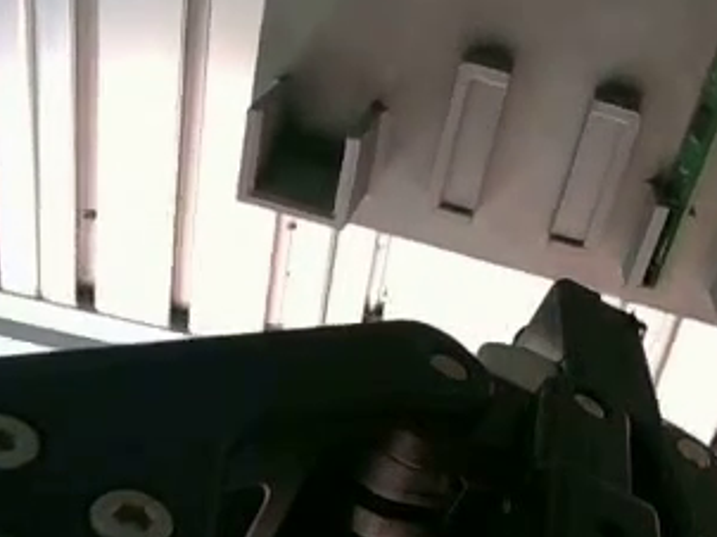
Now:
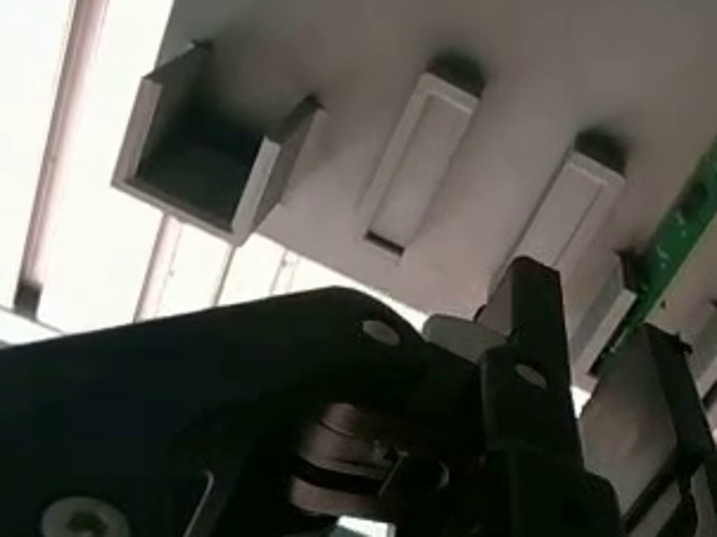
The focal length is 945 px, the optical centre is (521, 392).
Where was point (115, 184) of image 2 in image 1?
[239, 197]
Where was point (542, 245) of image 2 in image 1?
[583, 190]
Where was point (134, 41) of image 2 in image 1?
[231, 87]
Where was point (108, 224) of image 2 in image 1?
[235, 233]
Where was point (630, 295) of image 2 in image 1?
[663, 210]
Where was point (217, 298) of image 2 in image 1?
[328, 286]
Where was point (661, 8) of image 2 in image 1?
out of view
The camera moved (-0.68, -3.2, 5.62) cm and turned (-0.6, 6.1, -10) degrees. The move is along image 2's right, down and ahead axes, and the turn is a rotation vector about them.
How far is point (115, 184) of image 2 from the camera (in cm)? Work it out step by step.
In image 1: (239, 197)
Lens distortion: small
With the camera's turn undone = (239, 197) rotated by (0.6, -6.1, 10) degrees = (166, 122)
Disparity in y = 122 - 184 = -62 px
Pixels from centre = 122 - 392 = -270 px
Depth = (focal length * move down - pixels from centre * move ahead) / disparity = (945 * (-3.2) - (-270) * 5.62) / (-62) = (-3024 - (-1517.4)) / (-62) = -1506.6 / (-62) = 24.3 cm
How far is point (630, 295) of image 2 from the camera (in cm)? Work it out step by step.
In image 1: (663, 210)
Lens distortion: small
With the camera's turn undone = (663, 210) rotated by (0.6, -6.1, 10) degrees = (592, 220)
Disparity in y = 220 - 295 = -75 px
Pixels from centre = 220 - 392 = -172 px
Depth = (focal length * move down - pixels from centre * move ahead) / disparity = (945 * (-3.2) - (-172) * 5.62) / (-75) = (-3024 - (-966.64)) / (-75) = -2057.36 / (-75) = 27.4 cm
